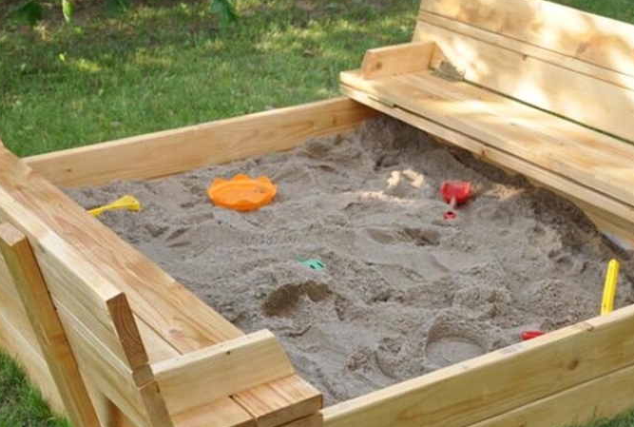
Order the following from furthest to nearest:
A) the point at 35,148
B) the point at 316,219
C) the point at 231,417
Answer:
the point at 35,148, the point at 316,219, the point at 231,417

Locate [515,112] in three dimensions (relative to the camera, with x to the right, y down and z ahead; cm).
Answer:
(77, -39, 458)

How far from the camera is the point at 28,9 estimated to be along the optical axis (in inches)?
160

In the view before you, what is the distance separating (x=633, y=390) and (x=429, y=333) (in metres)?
0.60

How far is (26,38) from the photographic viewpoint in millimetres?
7021

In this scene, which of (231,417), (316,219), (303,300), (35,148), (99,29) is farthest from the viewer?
(99,29)

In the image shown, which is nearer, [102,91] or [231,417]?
[231,417]

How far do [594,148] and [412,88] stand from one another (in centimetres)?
99

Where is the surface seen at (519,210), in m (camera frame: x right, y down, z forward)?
(0.74, -0.01, 4.33)

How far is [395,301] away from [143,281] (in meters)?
0.85

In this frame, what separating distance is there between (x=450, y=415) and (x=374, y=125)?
90.9 inches

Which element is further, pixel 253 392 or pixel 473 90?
pixel 473 90

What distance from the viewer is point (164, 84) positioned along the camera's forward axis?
6.26 metres

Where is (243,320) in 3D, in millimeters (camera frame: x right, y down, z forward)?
(-218, 318, 3550)

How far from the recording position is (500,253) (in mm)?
4039

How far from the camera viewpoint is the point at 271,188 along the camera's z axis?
449cm

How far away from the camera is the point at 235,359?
2.66 meters

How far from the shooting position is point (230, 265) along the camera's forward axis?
3840 millimetres

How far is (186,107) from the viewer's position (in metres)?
5.86

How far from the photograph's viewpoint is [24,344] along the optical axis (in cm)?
345

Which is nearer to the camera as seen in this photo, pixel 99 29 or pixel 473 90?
pixel 473 90

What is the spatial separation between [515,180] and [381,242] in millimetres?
713

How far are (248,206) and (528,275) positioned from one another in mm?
1088
